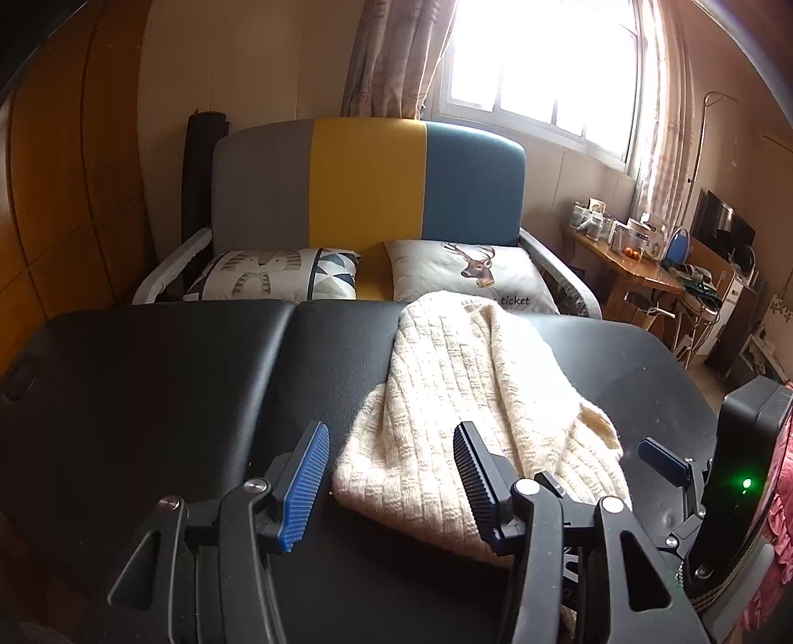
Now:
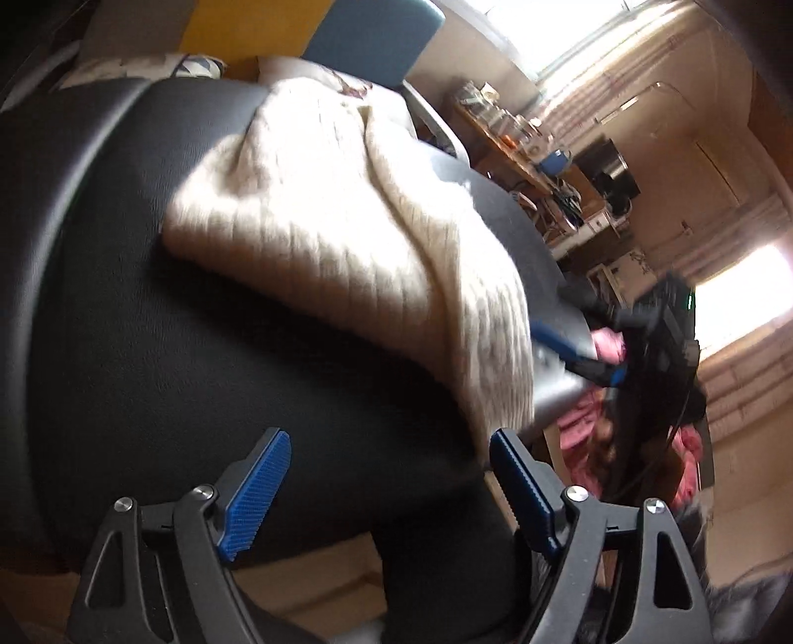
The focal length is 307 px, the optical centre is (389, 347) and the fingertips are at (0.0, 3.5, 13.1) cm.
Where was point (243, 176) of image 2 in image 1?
[387, 442]
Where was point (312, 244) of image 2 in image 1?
[437, 509]
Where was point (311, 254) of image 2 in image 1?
[436, 517]
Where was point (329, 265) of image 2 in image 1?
[449, 523]
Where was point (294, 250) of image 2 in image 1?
[425, 515]
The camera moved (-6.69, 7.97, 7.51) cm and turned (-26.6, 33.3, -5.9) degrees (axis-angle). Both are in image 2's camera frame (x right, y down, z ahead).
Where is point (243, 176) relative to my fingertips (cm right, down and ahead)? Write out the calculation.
Same point in image 1: (387, 442)
Lens distortion: too large to triangulate
Depth by eye ≈ 20.6 cm
Right of the camera ≈ -12.1 cm
Down from the camera ≈ -14.3 cm
From the fingertips = (right, down, depth) − fingertips = (-12.1, -14.3, 20.6) − (0.0, 3.5, 13.1) = (-12.1, -17.8, 7.5) cm
If I closed now, would that point be between the fingertips? no
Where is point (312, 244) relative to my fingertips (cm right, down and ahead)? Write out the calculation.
Same point in image 1: (437, 509)
Lens distortion: too large to triangulate
Depth by eye ≈ 19.0 cm
Right of the camera ≈ -5.0 cm
Down from the camera ≈ -6.8 cm
From the fingertips = (right, down, depth) − fingertips = (-5.0, -6.8, 19.0) − (0.0, 3.5, 13.1) = (-5.0, -10.3, 5.9) cm
If I closed now, would that point be between the fingertips? no
